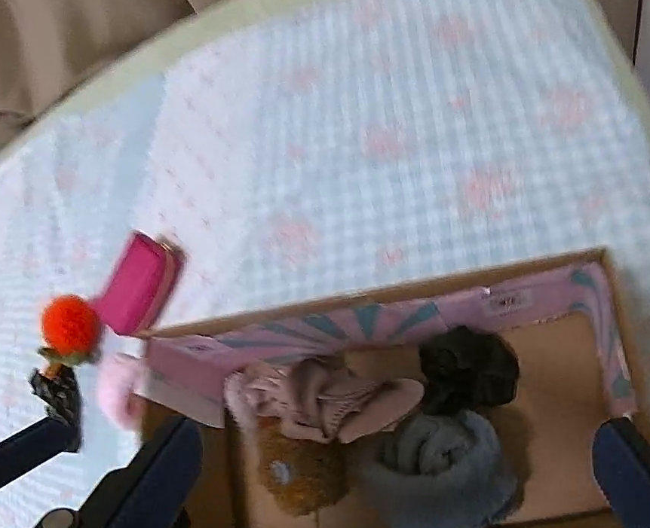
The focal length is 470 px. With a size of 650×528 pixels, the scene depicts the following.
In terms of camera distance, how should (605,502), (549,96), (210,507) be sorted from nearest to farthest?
(605,502)
(210,507)
(549,96)

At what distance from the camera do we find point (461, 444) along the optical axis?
234 mm

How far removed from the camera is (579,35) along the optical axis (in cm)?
36.3

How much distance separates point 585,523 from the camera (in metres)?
0.221

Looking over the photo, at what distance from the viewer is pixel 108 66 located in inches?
30.64

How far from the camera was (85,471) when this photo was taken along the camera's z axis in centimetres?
43.6

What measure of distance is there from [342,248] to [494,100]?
7.43 inches

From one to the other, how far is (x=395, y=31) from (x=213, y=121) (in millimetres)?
235

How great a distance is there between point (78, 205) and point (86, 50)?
36.6 cm

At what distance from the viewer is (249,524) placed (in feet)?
1.078

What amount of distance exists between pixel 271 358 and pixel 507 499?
7.62 inches

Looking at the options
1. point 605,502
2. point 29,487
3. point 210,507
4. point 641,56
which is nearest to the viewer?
point 605,502

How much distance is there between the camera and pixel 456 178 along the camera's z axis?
0.362 metres

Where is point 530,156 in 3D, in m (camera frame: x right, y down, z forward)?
(0.162, -0.089, 0.340)

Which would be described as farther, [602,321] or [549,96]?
[549,96]

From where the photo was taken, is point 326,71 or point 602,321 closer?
point 602,321

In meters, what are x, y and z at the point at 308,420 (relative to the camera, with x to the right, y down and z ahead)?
(-0.012, 0.101, 0.290)

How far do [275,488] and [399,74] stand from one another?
38.7 cm

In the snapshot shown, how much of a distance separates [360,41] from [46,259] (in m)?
0.526

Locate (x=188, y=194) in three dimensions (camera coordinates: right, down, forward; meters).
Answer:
(-0.154, -0.077, 0.499)

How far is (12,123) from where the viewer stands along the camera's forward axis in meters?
0.852

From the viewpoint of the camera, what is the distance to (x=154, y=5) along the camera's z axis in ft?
2.354

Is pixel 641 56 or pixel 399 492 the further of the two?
pixel 641 56
